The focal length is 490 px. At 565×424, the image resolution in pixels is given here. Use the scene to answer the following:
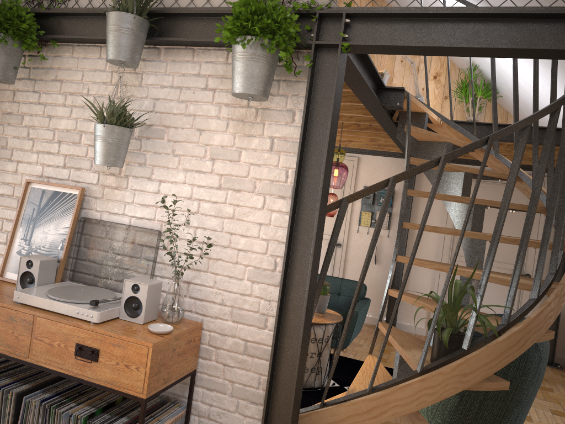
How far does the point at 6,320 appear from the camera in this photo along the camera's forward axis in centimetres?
229

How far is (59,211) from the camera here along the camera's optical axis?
2.72 m

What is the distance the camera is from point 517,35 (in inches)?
78.9

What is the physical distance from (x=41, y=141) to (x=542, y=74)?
4089mm

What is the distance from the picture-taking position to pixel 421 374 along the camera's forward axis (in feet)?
7.63

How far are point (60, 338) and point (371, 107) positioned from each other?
2456mm

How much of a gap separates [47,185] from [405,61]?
17.6ft

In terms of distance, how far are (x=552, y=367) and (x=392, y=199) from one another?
9.21ft

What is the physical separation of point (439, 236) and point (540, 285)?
13.6 ft

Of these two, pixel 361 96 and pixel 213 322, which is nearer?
pixel 213 322

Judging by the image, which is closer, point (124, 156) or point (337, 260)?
point (124, 156)

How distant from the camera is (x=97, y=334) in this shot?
212 centimetres

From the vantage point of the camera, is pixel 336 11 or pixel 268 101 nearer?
pixel 336 11

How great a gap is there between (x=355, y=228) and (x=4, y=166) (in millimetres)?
4909

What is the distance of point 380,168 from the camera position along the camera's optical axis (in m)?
6.91

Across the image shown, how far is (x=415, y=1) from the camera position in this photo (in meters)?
5.76

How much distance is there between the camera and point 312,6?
2.23m

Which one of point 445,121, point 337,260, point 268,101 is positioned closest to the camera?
point 268,101

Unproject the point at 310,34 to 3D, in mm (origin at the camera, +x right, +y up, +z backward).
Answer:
(134, 737, -2301)

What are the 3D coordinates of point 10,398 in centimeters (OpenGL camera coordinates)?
(-127, -97, -228)

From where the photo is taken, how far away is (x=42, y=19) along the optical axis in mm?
2856

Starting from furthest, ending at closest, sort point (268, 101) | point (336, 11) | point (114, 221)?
point (114, 221) > point (268, 101) > point (336, 11)

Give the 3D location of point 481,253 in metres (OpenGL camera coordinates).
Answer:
(1.27, -0.40, -3.13)
